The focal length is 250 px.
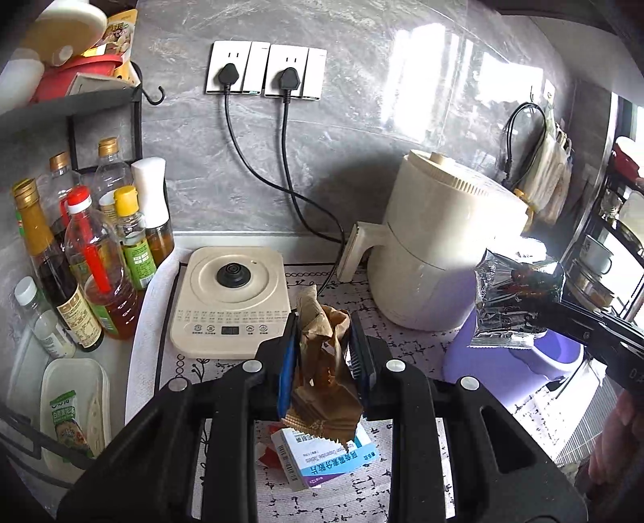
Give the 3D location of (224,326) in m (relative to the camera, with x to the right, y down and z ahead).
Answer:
(-0.129, 0.090, 0.305)

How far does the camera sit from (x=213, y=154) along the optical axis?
350 millimetres

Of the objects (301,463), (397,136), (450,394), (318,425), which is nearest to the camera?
(450,394)

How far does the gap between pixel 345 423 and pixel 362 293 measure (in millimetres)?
360

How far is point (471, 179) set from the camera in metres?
0.277

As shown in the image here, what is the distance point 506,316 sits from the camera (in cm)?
12.2

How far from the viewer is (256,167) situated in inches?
15.09

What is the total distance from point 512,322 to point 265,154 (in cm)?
39.2

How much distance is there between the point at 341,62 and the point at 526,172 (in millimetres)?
573

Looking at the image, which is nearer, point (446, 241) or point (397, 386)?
point (397, 386)

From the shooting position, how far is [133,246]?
27.8cm

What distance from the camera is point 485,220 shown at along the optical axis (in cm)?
25.8

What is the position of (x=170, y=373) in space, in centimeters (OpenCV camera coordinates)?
(-19.5, 14.8, 25.2)

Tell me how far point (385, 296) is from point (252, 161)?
30.7 centimetres

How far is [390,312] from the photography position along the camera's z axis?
0.381m

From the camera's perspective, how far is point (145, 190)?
28.1cm

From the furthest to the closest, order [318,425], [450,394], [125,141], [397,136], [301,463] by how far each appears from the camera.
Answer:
[397,136] → [125,141] → [301,463] → [318,425] → [450,394]

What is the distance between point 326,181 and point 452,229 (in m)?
0.240

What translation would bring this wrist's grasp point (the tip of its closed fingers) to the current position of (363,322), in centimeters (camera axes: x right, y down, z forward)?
(6.8, 6.9, 25.8)

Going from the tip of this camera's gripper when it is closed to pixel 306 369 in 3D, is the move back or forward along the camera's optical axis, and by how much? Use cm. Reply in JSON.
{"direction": "back", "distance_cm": 2.8}

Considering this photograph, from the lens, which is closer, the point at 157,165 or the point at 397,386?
the point at 397,386

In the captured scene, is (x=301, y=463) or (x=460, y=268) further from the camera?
(x=460, y=268)

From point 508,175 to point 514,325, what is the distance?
0.568 metres

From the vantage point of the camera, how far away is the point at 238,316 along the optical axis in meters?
0.323

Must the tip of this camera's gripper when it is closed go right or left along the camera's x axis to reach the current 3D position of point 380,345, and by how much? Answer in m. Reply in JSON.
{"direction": "right", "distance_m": 0.024}

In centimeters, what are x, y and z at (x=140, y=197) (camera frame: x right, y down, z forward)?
(-26.5, -8.9, 28.4)

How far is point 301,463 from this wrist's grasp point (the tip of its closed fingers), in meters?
0.142
